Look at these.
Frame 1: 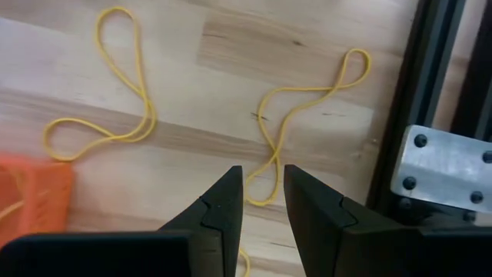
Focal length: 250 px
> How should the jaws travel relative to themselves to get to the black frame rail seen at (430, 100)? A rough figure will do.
The black frame rail seen at (430, 100) is 123mm right, 19mm up and 79mm forward.
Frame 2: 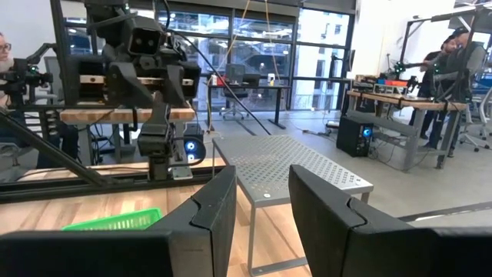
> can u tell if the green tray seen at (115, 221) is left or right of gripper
It's left for the green tray seen at (115, 221).
